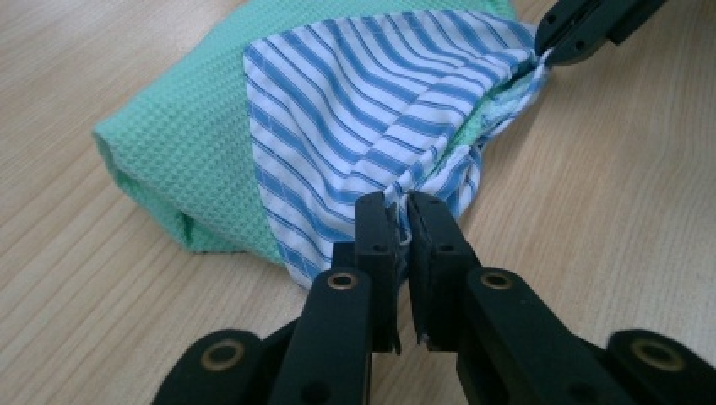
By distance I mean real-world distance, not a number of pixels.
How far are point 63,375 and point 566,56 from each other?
19.0 centimetres

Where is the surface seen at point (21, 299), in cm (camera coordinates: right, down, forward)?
(-11.4, 3.3, 12.4)

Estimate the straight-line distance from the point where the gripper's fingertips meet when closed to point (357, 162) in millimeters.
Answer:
24

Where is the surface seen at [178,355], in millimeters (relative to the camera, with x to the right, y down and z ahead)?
(-56, 48, 114)

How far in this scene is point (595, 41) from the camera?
11.0cm

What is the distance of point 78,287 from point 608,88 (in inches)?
8.66

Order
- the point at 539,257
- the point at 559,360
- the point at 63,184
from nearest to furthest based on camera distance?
the point at 559,360, the point at 539,257, the point at 63,184

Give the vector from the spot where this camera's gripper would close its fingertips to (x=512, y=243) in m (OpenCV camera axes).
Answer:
(0.044, 0.007, 0.013)

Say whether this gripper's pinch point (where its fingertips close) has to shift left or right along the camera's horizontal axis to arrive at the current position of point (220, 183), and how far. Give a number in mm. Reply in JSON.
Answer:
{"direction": "left", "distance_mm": 48}

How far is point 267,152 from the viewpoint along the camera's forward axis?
12.1 centimetres

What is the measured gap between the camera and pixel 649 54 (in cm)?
16.4

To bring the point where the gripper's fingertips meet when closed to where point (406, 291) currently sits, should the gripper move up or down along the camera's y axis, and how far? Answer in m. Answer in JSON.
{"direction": "down", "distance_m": 0.017}

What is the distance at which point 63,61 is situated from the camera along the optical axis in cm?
17.7

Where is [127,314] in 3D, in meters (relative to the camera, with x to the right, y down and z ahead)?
(-0.076, 0.037, 0.120)

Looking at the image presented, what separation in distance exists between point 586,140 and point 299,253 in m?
0.121

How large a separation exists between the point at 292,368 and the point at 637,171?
5.78 inches

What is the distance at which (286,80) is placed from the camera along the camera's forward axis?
0.134 m

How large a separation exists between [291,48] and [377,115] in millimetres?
42

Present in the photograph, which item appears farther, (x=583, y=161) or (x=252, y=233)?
(x=583, y=161)

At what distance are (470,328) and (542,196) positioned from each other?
0.268 ft

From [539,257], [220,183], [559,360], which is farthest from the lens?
[539,257]

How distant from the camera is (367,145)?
0.413 ft

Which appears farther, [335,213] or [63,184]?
[63,184]

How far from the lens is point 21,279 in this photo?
127mm

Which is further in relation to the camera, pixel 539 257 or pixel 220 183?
pixel 539 257

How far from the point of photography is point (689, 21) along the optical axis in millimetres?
172

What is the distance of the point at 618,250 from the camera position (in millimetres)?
123
